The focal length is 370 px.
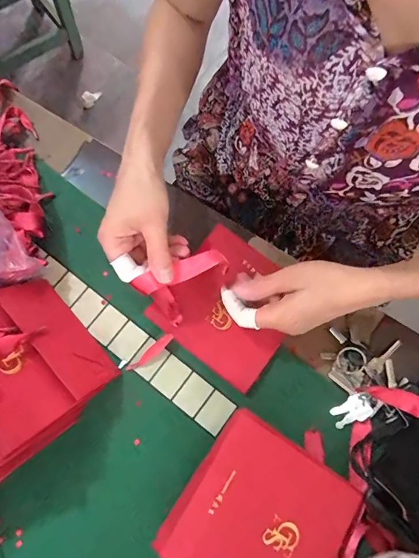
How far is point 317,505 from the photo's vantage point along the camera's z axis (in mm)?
348

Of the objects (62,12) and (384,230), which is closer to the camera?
(384,230)

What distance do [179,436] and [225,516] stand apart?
0.089 meters

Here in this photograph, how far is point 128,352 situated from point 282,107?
0.964ft

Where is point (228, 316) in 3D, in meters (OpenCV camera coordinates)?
(0.021, 0.042, 0.407)

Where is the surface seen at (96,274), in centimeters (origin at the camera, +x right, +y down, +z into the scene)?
(-13.4, -0.5, 43.2)

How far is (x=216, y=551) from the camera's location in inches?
12.72

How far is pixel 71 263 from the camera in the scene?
433 mm

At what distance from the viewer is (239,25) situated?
32.5cm

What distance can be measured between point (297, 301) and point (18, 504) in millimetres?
349

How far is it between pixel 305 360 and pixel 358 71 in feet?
0.935

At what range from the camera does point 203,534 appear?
32.6 centimetres

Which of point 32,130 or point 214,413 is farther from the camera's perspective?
point 32,130

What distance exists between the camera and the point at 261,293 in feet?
1.146

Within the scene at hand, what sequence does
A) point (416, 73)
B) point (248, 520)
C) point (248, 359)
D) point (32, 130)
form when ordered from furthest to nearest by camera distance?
1. point (32, 130)
2. point (248, 359)
3. point (248, 520)
4. point (416, 73)

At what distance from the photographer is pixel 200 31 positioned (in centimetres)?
42.0

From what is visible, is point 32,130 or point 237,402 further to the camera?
point 32,130

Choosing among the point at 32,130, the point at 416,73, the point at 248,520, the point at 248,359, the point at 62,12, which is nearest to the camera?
the point at 416,73

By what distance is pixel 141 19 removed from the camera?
1109mm

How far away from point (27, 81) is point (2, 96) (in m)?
0.658

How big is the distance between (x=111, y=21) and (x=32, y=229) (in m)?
0.972

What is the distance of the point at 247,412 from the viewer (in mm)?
368

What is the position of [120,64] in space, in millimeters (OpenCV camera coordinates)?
(-261, -629, 1072)
